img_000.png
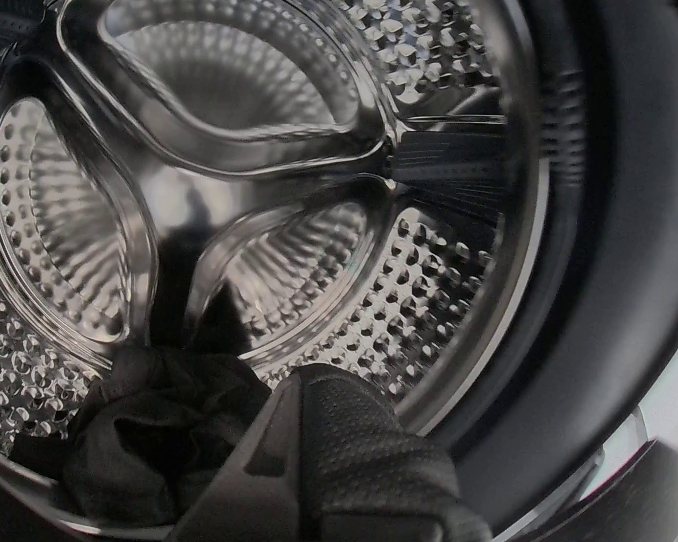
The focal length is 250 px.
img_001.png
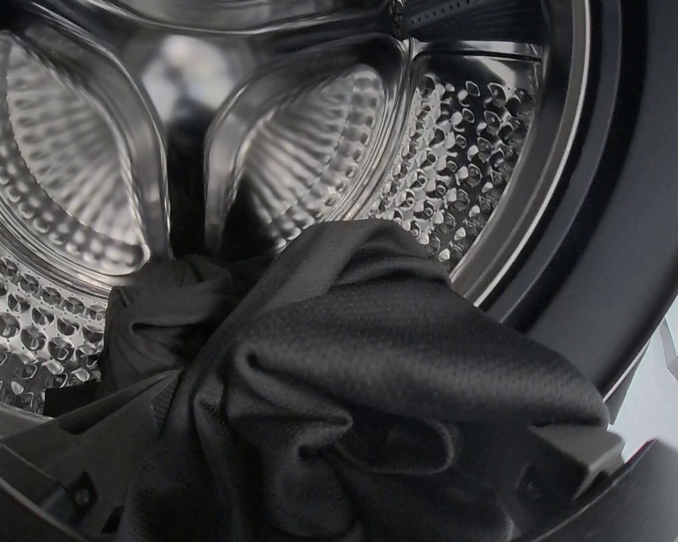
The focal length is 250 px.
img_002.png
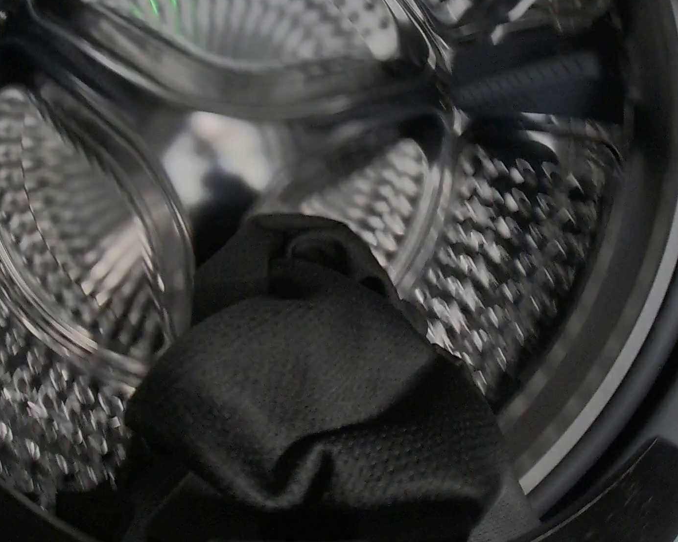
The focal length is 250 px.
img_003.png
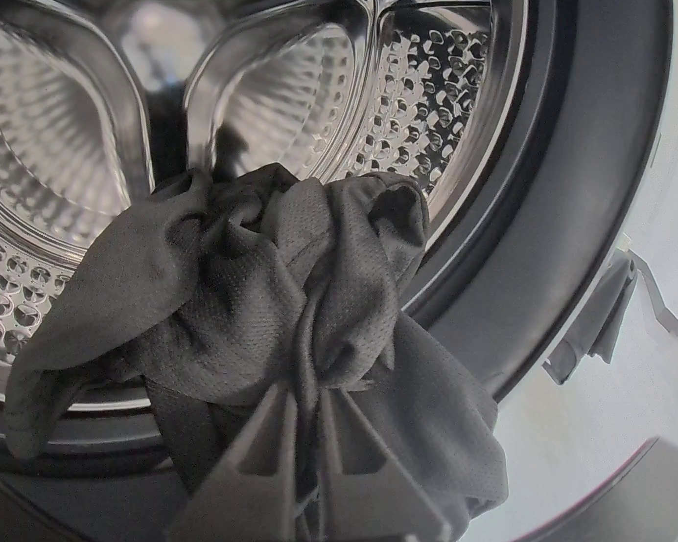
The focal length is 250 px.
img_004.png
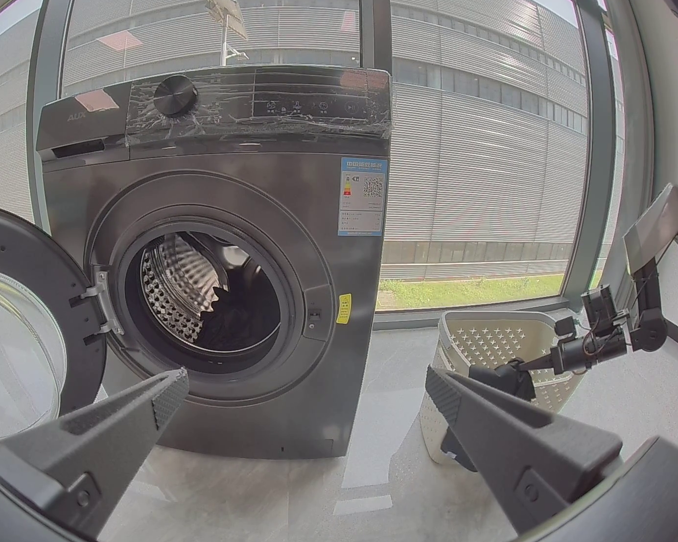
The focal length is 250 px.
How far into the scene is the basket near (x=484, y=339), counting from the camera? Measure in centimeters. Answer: The basket near (x=484, y=339) sits about 68.6 cm away.
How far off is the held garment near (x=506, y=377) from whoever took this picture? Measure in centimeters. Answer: The held garment near (x=506, y=377) sits about 42.1 cm away.
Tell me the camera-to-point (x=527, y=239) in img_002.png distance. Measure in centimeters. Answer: I'd estimate 20.4 cm.
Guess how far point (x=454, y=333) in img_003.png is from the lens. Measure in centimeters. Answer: It's roughly 11.3 cm from the lens.
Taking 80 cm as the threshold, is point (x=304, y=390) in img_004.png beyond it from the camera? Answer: no
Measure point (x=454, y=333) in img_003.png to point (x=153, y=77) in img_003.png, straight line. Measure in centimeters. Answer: 26.9 cm
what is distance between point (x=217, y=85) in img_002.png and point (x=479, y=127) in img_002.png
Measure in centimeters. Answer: About 24.9 cm, straight-line.
